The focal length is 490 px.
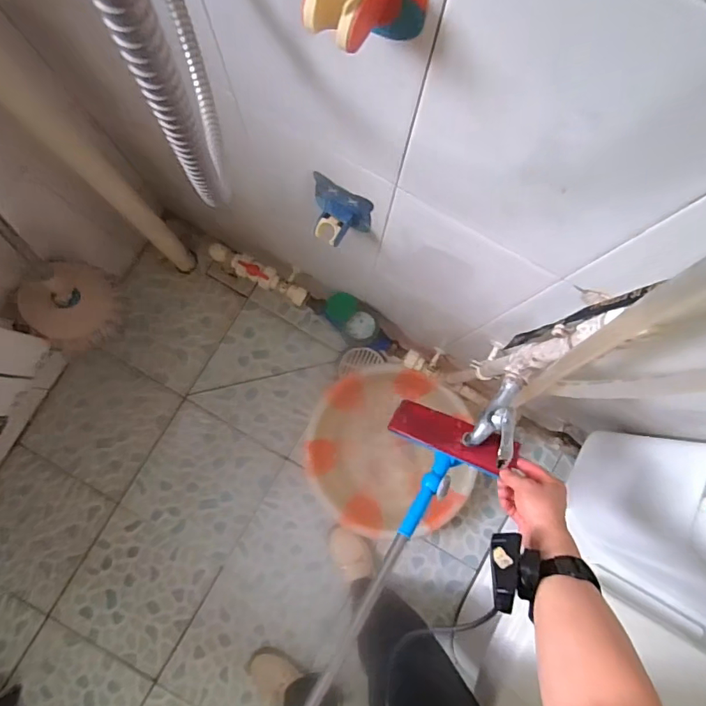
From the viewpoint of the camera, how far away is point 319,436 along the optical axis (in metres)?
1.165

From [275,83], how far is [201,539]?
1071mm

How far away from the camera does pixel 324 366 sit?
1338 millimetres

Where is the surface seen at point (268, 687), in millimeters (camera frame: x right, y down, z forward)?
(-207, 817, 1189)

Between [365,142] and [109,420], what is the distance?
102.8 centimetres

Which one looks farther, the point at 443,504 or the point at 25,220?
the point at 443,504

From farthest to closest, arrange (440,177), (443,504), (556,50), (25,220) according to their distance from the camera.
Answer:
(443,504), (25,220), (440,177), (556,50)

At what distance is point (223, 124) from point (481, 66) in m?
0.396

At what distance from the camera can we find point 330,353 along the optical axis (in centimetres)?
134.7

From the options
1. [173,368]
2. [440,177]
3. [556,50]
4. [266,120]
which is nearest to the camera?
[556,50]

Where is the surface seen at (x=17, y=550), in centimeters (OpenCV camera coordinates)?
(-79.0, 46.5, 114.6)

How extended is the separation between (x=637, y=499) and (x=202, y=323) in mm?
995

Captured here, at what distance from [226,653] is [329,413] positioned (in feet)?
2.085

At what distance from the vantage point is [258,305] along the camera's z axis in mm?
1278

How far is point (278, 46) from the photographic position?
1.330ft

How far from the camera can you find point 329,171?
572mm

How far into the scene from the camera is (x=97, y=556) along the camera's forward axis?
1.169 metres

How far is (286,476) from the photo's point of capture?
124.2cm

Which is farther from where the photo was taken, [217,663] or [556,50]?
[217,663]

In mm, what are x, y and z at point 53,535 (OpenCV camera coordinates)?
(-713, 435, 1158)

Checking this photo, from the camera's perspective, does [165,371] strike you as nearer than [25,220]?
No

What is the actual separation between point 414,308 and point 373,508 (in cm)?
49.9

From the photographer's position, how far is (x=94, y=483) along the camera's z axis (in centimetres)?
117.6
